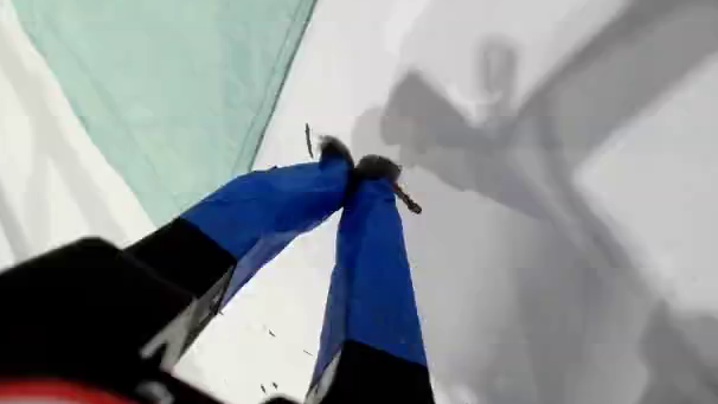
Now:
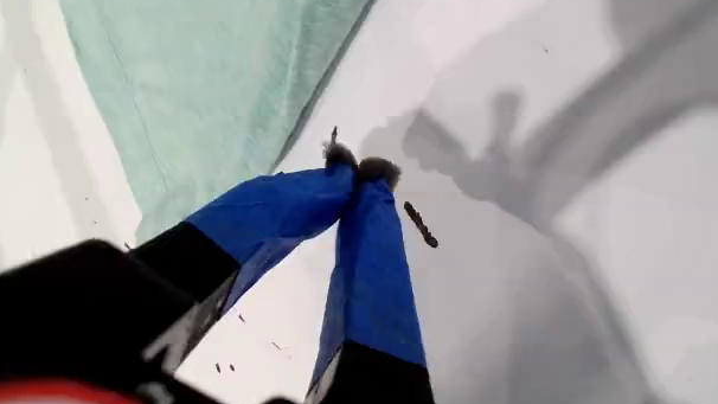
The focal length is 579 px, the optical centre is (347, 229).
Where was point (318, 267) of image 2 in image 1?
[320, 265]
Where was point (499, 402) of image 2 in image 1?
[516, 352]
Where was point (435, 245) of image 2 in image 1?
[419, 211]
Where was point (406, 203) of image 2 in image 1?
hidden
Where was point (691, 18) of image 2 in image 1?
out of view
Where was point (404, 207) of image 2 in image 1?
hidden
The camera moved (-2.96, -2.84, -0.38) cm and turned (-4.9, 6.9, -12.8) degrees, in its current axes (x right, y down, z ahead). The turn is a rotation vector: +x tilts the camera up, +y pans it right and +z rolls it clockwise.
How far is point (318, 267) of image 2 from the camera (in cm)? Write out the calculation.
Match in image 1: (320, 265)
Lens distortion: small
Corrected for the turn = (320, 265) rotated by (4.9, -6.9, 12.8) degrees = (248, 201)
Parallax in x = 248 - 318 = -70 px
Pixels from centre = 248 - 347 = -99 px
Depth = (focal length * move right - pixels from centre * move ahead) / parallax = (579 * (-2.96) - (-99) * (-0.38)) / (-70) = (-1713.84 - 37.62) / (-70) = -1751.46 / (-70) = 25.0 cm
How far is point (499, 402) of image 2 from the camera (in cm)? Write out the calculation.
Match in image 1: (516, 352)
Lens distortion: small
Corrected for the turn = (516, 352) rotated by (4.9, -6.9, 12.8) degrees = (417, 324)
Parallax in x = 417 - 499 = -82 px
Pixels from centre = 417 - 347 = 70 px
Depth = (focal length * move right - pixels from centre * move ahead) / parallax = (579 * (-2.96) - 70 * (-0.38)) / (-82) = (-1713.84 - (-26.6)) / (-82) = -1687.24 / (-82) = 20.6 cm
